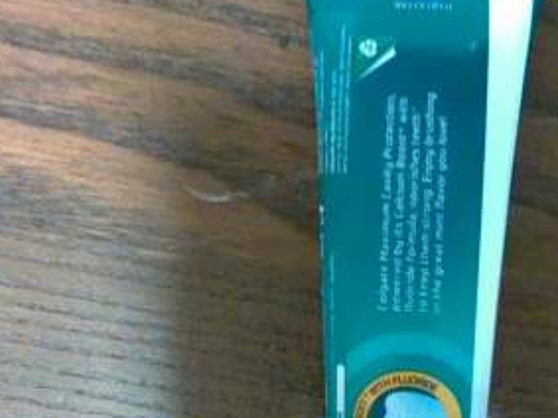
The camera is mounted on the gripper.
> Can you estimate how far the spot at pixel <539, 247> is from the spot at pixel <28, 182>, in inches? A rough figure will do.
approx 3 inches
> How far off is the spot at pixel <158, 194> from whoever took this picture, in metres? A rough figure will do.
Looks like 0.11 metres.
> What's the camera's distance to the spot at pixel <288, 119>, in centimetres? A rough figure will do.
I'd say 10 centimetres.
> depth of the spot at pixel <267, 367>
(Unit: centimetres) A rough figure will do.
Somewhere near 11 centimetres.
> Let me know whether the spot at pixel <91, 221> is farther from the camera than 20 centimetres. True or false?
false
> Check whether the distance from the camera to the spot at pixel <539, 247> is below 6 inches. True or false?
true
